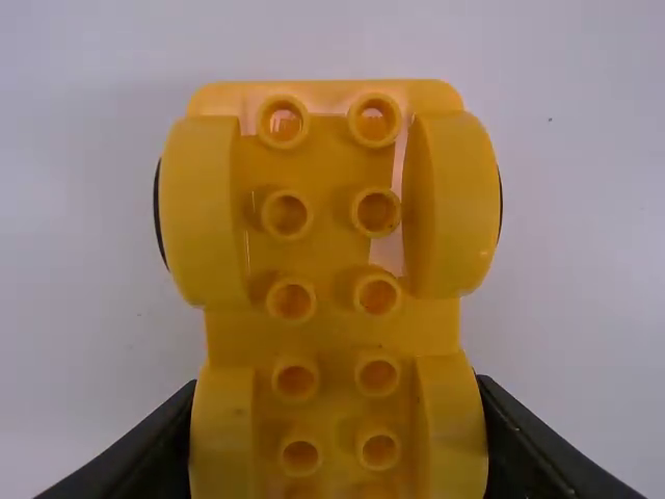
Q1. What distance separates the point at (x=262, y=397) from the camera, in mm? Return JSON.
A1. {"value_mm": 82}

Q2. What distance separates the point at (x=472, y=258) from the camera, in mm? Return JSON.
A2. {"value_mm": 71}

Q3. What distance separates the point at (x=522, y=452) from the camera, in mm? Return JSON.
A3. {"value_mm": 66}

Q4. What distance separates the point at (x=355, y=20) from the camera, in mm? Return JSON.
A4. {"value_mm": 116}

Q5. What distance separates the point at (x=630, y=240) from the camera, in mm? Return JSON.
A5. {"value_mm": 127}

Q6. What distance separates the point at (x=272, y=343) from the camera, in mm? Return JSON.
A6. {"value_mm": 82}

